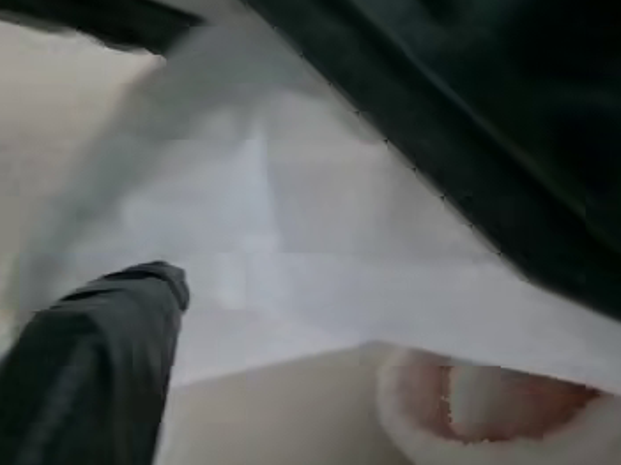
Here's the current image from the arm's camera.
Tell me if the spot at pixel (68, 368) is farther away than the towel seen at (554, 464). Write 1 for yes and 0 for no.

0

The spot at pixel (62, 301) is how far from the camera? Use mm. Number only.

82

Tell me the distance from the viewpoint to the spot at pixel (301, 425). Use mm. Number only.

148

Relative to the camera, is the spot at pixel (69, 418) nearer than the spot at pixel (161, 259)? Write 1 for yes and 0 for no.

1

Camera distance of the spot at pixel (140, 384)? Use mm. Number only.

77

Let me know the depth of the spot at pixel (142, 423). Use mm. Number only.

77

